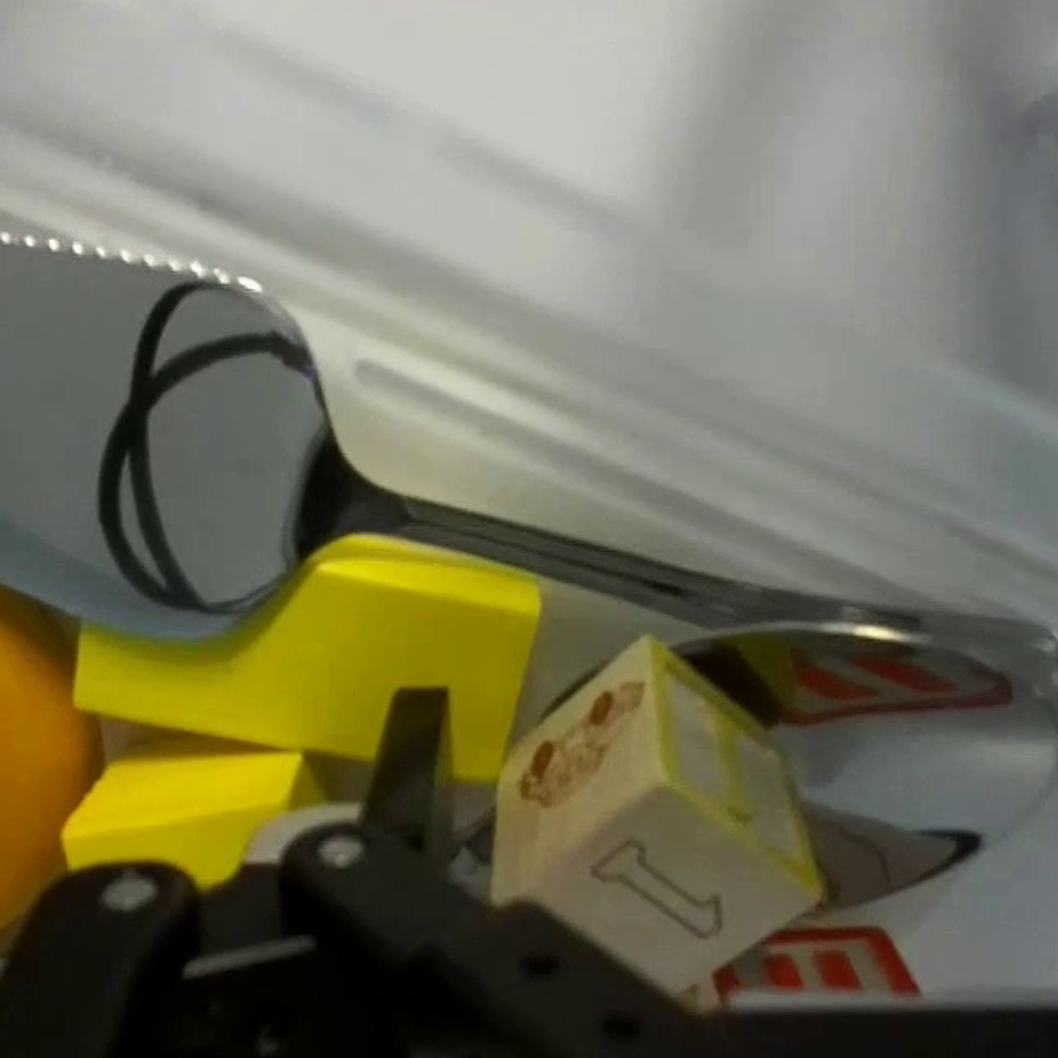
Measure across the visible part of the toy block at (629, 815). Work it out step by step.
Actual span ≈ 4.4 cm
Endpoints: (538, 725), (757, 943)
Apparent span = √((757 - 538)² + (943 - 725)²) = 309 px
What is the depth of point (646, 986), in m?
0.09
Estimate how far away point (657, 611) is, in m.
0.18
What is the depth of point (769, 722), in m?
0.18
